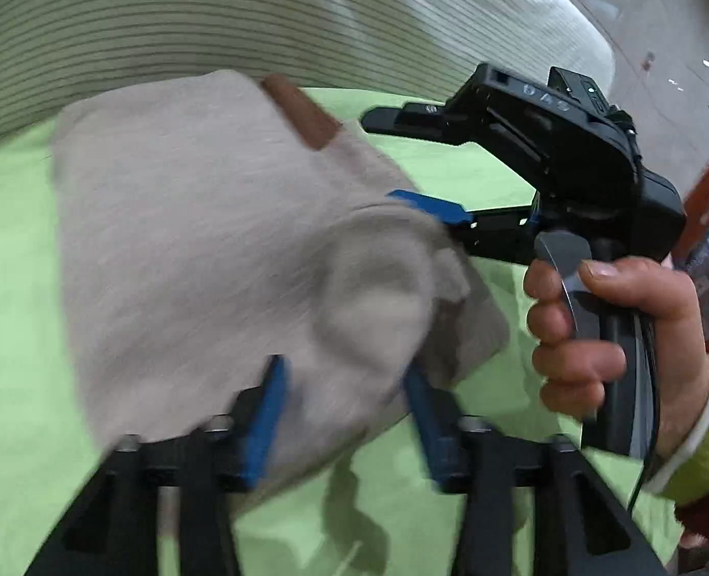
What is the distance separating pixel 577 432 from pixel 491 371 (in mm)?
109

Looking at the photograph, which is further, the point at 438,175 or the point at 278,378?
the point at 438,175

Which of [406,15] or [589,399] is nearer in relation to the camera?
[589,399]

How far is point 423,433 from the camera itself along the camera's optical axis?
8.1 cm

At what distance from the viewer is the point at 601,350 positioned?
0.103 m

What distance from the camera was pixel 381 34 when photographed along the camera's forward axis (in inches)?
10.56

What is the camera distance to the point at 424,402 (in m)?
0.091

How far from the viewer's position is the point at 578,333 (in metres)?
0.111

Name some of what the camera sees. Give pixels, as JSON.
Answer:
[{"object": "big striped white-and-green cushion", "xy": [146, 14]}, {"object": "small beige fleece garment", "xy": [197, 244]}]

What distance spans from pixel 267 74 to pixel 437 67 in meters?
0.225

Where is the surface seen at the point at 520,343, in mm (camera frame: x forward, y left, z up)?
(221, -130, -44)

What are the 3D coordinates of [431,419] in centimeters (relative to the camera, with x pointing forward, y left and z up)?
(8.1, -2.2, -3.7)

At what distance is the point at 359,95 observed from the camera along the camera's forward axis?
309mm

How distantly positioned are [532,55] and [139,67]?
573 millimetres

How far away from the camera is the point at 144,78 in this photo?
0.655ft

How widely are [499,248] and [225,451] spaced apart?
17.2 centimetres

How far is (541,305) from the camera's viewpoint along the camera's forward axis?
12.6 centimetres
